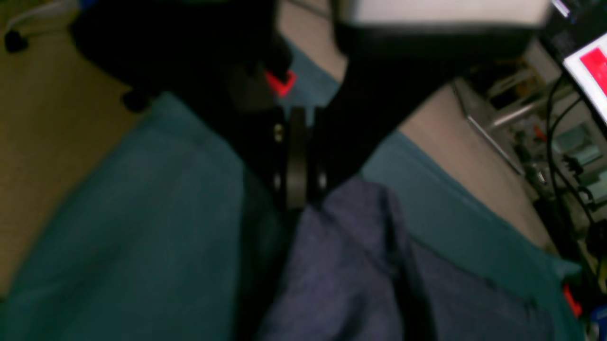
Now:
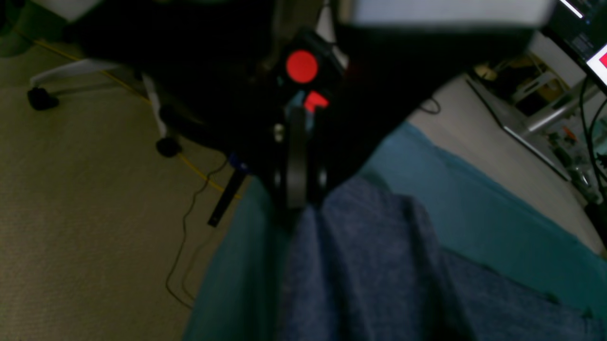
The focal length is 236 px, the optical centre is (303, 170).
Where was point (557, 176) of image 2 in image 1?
[511, 170]
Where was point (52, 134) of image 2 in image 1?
[18, 77]
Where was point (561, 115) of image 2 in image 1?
[529, 112]
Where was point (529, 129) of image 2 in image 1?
[494, 123]
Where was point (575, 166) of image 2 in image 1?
[533, 163]
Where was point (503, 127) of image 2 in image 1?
[468, 116]
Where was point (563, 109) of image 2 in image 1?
[531, 106]
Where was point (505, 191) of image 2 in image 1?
[440, 172]
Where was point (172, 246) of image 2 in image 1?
hidden
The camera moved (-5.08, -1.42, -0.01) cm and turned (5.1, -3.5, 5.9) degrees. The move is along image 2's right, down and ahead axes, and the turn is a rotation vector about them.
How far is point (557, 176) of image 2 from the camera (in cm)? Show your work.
Same point in image 1: (511, 170)
Lens distortion: too large to triangulate
Depth ~ 59.4 cm
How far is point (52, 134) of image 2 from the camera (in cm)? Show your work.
Same point in image 1: (18, 77)
Lens distortion: too large to triangulate
Depth ~ 84.3 cm
